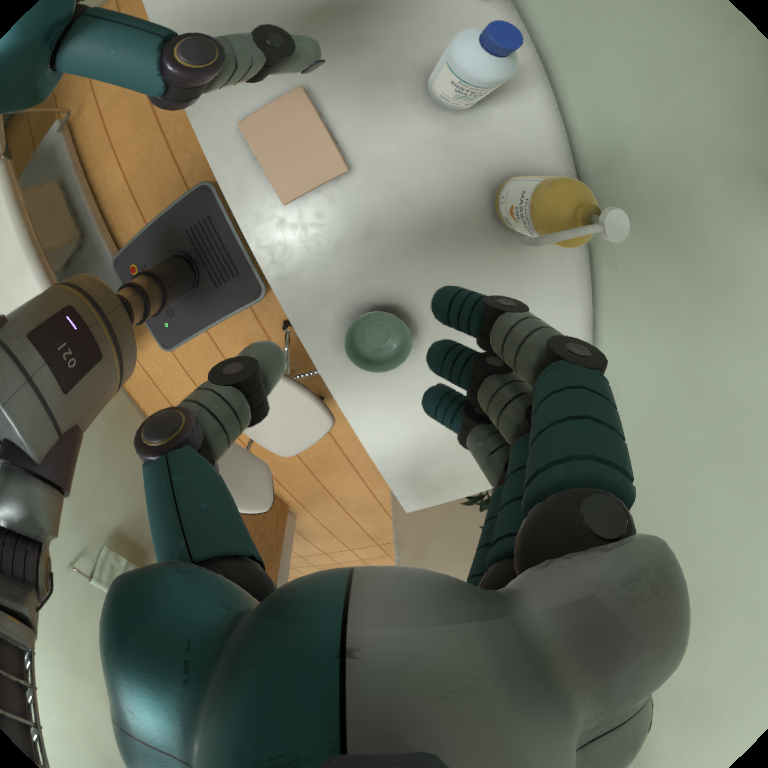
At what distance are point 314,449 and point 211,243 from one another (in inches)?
55.17

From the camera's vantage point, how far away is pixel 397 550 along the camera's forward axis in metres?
1.788

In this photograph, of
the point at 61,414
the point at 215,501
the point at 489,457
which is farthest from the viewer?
the point at 61,414

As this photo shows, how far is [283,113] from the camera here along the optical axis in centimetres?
30.2

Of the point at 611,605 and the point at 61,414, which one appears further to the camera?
the point at 61,414

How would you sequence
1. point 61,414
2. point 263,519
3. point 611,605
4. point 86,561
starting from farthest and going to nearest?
point 263,519 → point 86,561 → point 61,414 → point 611,605

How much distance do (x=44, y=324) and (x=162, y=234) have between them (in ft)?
2.487

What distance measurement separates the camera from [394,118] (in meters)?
0.327

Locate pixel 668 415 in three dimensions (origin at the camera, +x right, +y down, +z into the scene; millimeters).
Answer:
(451, 50, 345)

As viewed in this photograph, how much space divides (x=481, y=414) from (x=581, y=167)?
0.472 m

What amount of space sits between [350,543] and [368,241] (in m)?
2.950

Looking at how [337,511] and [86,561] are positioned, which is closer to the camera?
[86,561]

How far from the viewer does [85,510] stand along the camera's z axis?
1057mm

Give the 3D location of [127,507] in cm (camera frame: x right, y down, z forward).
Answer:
(-159.2, 76.7, 135.8)

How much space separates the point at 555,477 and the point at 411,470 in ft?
2.313

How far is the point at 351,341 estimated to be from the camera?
512mm

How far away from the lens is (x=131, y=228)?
106.9cm

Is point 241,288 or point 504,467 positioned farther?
point 241,288

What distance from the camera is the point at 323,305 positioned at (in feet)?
1.620

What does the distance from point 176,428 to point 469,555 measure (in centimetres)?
188.1

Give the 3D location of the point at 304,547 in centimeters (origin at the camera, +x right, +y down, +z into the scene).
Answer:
(-81.7, 168.0, 282.3)

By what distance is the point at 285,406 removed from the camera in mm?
1135

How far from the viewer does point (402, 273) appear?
0.469 meters
